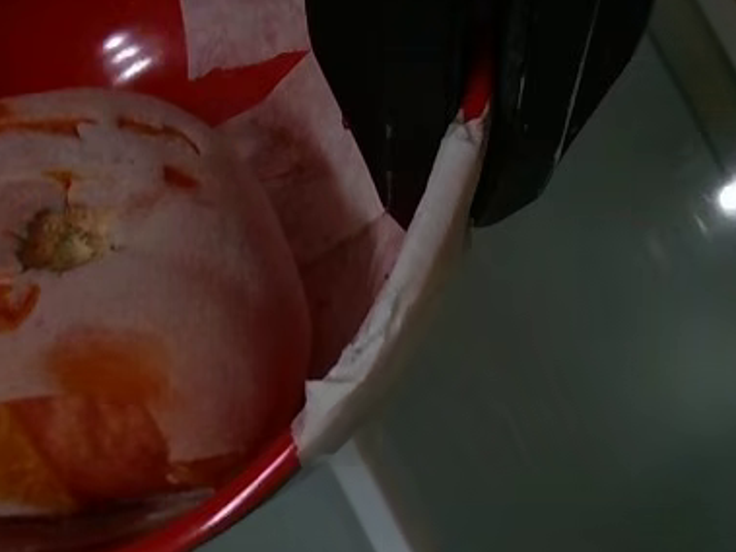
Input: how far away is the peeled fruit at pixel (x=70, y=300) from the camera in this shot
(in centimeters)
Output: 9.8 cm.
Input: How far into the scene is pixel (x=575, y=32), counting from the camera in centimeters?
Output: 6.9 cm.
Input: Which is nearer to the camera, would you say: pixel (x=230, y=245) or pixel (x=457, y=59)?
Output: Pixel (x=457, y=59).
Input: Tell me the distance from the camera to pixel (x=414, y=14). (in centimeters)
Output: 6.8 cm.
